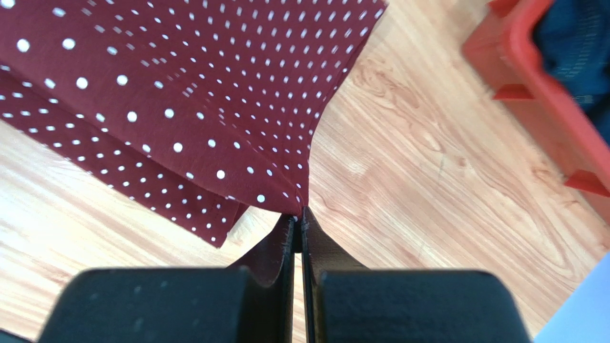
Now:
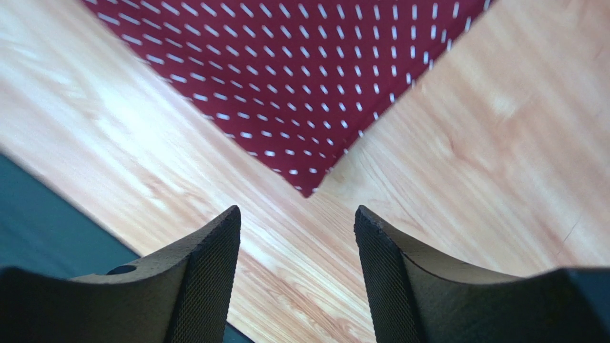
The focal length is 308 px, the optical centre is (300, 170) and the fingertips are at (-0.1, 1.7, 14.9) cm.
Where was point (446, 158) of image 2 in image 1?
[322, 212]
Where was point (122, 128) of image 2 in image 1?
[18, 232]
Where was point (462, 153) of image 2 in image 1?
[333, 207]
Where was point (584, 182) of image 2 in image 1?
[422, 214]
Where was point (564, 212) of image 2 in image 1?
[414, 237]
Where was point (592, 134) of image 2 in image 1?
[420, 178]
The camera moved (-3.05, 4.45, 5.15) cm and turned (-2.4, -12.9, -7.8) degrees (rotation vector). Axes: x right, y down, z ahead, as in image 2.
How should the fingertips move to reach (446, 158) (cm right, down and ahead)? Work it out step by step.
Same point in image 1: (322, 212)
Lens distortion: small
With the camera's turn undone = (322, 212) rotated by (2.4, 12.9, 7.8) degrees = (388, 208)
Shift in x = 388 − 446 = -58 px
Pixels from centre = 388 − 300 = 88 px
Depth = (focal length × move right − pixels from centre × move ahead) ÷ shift = (308 × (-3.05) − 88 × 5.15) ÷ (-58) = (-939.4 − 453.2) ÷ (-58) = -1392.6 ÷ (-58) = 24.0 cm
Right of the camera = (x − centre x) × depth ÷ focal length = (446 − 300) × 24.0 ÷ 308 = 11.4 cm
Down from the camera = (y − centre y) × depth ÷ focal length = (158 − 170) × 24.0 ÷ 308 = -0.9 cm
Offset = (right, down, depth) − fingertips = (11.4, -0.9, 24.0) − (-0.1, 1.7, 14.9) = (11.5, -2.6, 9.1) cm
Between the fingers? no
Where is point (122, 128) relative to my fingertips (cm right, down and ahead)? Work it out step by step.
Same point in image 1: (18, 232)
Lens distortion: small
With the camera's turn undone = (18, 232) rotated by (2.4, 12.9, 7.8) degrees = (122, 182)
Shift in y = 182 − 128 = 54 px
Pixels from centre = 182 − 170 = 12 px
Depth = (focal length × move down − pixels from centre × move ahead) ÷ shift = (308 × 4.45 − 12 × 5.15) ÷ 54 = (1370.6 − 61.8) ÷ 54 = 1308.8 ÷ 54 = 24.2 cm
Right of the camera ≈ -14.1 cm
Down from the camera ≈ -3.4 cm
Offset = (right, down, depth) − fingertips = (-14.1, -3.4, 24.2) − (-0.1, 1.7, 14.9) = (-14.0, -5.1, 9.3) cm
Between the fingers? no
